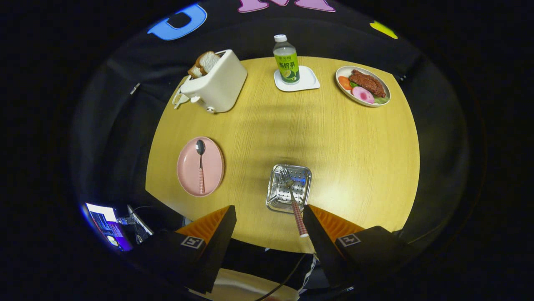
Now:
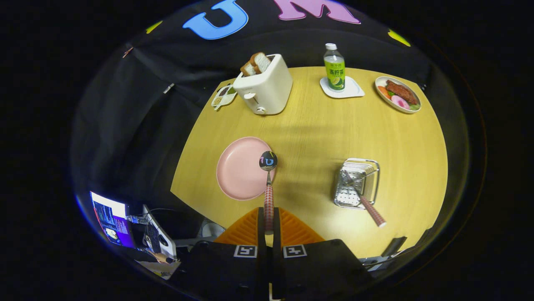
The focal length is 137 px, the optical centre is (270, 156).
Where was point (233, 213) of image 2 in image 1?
[196, 208]
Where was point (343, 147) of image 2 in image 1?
[288, 144]
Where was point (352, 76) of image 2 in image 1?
[311, 66]
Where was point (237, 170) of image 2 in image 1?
[194, 169]
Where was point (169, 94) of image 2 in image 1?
[136, 94]
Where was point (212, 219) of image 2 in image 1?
[182, 214]
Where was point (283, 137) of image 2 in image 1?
[231, 135]
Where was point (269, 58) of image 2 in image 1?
[219, 56]
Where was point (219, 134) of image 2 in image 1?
[178, 133]
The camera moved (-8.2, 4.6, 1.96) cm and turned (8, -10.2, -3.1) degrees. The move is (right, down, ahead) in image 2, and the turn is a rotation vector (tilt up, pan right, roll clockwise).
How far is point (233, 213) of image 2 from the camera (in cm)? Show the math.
In image 1: (196, 208)
Lens distortion: too large to triangulate
Depth ≈ 38.4 cm
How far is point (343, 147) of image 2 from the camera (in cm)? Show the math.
In image 1: (288, 144)
Lens distortion: too large to triangulate
Depth ≈ 32.2 cm
